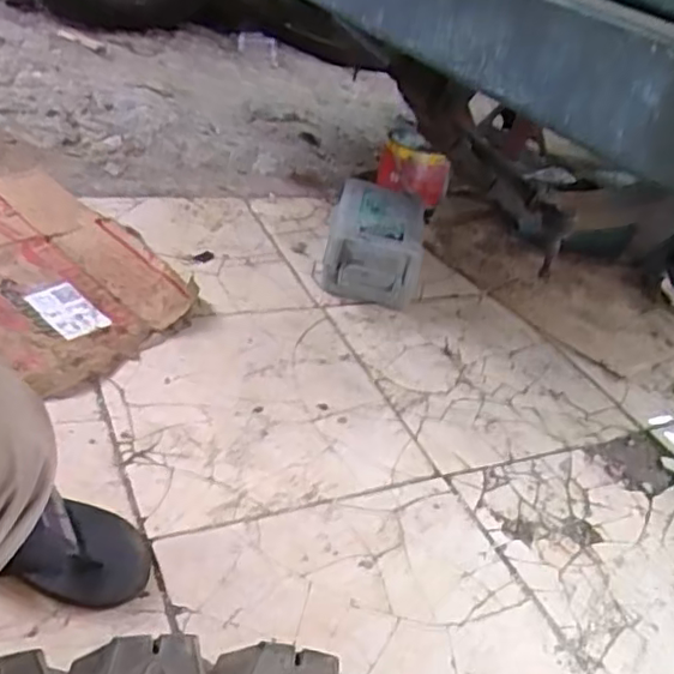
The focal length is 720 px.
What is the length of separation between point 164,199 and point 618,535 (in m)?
0.937

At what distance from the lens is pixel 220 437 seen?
927 millimetres

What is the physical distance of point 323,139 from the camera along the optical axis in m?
1.568

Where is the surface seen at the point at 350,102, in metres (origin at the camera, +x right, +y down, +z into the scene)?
(0.036, -0.620, 1.897)

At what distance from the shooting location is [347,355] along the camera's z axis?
1087mm

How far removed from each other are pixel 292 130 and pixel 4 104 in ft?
2.016

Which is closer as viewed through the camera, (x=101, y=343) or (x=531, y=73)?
(x=531, y=73)

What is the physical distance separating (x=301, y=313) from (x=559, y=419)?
428 millimetres

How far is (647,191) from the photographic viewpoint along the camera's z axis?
1.043 m

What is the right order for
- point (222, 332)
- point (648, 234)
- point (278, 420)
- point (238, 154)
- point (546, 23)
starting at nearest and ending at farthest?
point (546, 23)
point (278, 420)
point (222, 332)
point (648, 234)
point (238, 154)

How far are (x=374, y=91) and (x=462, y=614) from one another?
136.1 centimetres

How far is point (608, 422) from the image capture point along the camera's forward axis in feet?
3.448

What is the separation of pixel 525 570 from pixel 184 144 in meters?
1.091

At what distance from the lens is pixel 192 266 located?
3.955ft

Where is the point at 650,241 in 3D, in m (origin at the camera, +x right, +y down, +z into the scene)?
(0.584, -0.177, 1.335)

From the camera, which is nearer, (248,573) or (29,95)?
(248,573)

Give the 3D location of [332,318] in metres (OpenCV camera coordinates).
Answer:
(-0.007, -0.030, 1.160)

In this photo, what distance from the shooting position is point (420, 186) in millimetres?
1399

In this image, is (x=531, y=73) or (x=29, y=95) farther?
(x=29, y=95)

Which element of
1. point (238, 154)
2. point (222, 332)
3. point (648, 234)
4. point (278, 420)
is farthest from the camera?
point (238, 154)

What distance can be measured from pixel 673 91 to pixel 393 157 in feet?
2.933

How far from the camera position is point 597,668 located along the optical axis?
75.1 centimetres

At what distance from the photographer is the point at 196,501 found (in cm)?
83.4
